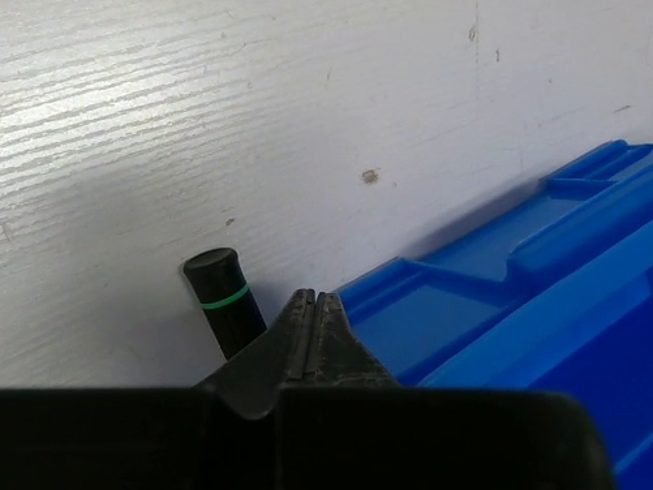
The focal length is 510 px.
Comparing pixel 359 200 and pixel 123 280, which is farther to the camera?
pixel 359 200

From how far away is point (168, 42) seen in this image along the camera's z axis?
158 mm

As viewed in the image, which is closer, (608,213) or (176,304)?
(608,213)

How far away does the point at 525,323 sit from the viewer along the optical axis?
0.120 metres

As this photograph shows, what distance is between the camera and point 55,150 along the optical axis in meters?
0.149

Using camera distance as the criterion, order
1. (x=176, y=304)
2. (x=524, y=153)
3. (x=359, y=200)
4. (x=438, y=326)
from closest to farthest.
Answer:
1. (x=438, y=326)
2. (x=176, y=304)
3. (x=359, y=200)
4. (x=524, y=153)

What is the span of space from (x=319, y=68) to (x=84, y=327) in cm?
11.5

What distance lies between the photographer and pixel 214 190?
0.553 ft

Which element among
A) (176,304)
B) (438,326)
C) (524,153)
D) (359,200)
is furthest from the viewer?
(524,153)

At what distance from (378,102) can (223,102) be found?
0.058 m

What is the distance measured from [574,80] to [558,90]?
0.011 meters

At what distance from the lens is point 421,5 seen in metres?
0.192

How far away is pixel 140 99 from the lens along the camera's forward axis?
6.15 inches

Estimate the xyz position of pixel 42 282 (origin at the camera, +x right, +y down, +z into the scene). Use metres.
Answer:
(-0.084, 0.011, 0.151)

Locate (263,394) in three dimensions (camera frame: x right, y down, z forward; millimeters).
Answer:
(-9, 22, 76)

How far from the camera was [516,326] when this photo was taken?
0.119m

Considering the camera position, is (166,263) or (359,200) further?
(359,200)

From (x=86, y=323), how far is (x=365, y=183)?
0.346ft

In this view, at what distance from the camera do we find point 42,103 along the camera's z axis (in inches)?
5.74

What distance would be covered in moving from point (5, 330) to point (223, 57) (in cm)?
10.5

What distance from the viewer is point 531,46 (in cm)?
21.5

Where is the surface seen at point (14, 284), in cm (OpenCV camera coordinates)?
(-9.0, 1.1, 14.8)
